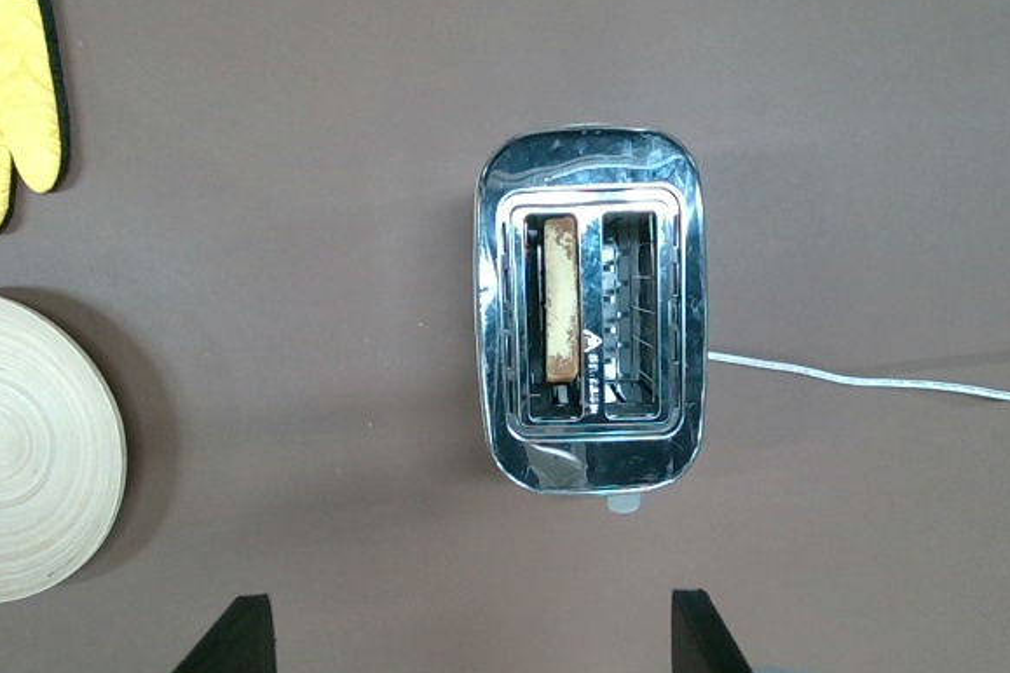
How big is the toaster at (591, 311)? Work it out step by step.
Real size ≈ 25.0 cm
Edges: (591, 126), (591, 496)
Size in pixels = 496 − 126 = 370 px
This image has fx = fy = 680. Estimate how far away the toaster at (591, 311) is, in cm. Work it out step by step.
Distance from the camera = focal length × real size ÷ size in pixels = 680 × 25.0 ÷ 370 = 45.9 cm
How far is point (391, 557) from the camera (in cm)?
67.2
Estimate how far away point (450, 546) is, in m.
0.668
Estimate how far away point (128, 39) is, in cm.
61.9
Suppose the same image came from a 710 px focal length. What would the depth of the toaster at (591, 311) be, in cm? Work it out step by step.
Distance from the camera = focal length × real size ÷ size in pixels = 710 × 25.0 ÷ 370 = 48.0 cm
